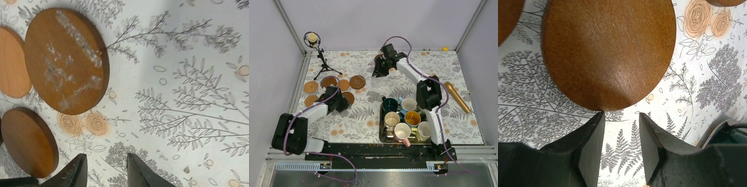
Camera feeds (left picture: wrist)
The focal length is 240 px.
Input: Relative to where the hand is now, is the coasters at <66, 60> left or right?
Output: left
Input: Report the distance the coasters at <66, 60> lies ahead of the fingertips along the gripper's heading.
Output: about 5.0 in
